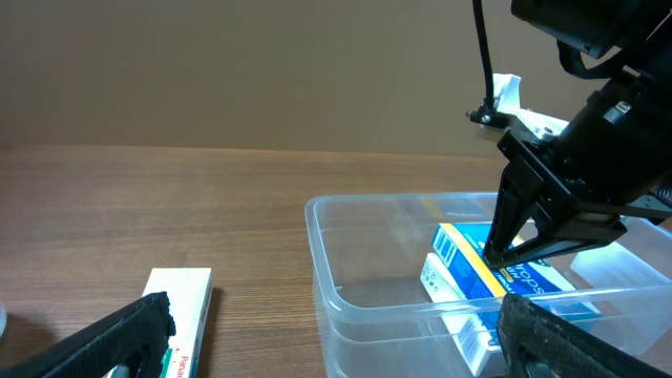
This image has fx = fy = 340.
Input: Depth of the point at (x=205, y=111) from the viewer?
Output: 0.561 meters
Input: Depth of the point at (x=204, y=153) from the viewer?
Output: 0.573 meters
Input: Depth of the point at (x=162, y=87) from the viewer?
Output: 0.533 meters
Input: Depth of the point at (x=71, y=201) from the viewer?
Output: 0.423 meters
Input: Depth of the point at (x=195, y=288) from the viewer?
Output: 0.288 meters
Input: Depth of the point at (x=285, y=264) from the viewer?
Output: 0.364 meters
